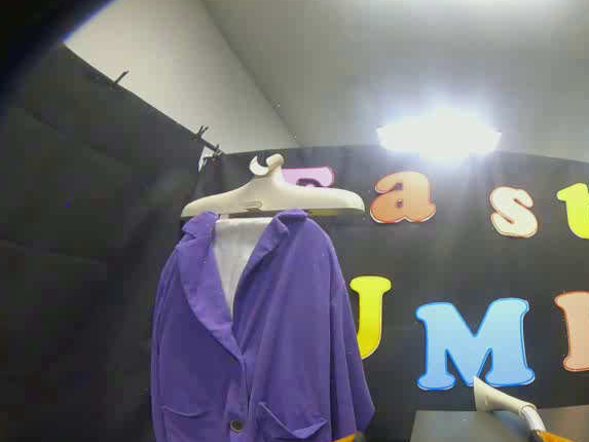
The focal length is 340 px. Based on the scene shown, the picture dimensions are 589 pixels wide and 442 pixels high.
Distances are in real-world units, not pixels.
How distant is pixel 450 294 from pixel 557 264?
0.39m

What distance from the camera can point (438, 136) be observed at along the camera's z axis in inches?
120.12

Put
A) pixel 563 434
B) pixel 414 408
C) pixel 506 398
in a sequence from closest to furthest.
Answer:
1. pixel 563 434
2. pixel 506 398
3. pixel 414 408

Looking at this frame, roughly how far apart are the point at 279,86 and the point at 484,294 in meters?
3.05

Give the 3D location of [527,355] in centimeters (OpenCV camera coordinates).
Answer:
(64.7, 43.5, 71.4)

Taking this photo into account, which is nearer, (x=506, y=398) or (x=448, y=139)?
(x=506, y=398)

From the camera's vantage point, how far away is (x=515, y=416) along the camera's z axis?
1.449 feet

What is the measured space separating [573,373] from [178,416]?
3.449 feet

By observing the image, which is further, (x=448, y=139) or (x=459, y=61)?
(x=448, y=139)

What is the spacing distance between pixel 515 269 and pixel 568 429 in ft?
2.13

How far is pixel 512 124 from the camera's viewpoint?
8.873ft

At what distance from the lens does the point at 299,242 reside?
0.55 m

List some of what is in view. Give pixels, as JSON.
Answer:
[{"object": "pale hanger", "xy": [273, 194]}]

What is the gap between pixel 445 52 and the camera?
7.470 ft

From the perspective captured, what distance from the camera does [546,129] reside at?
100.21 inches

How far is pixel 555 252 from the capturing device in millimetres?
849

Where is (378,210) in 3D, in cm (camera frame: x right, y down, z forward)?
(28.6, -4.3, 113.9)

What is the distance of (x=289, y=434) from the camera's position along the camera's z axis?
0.40m
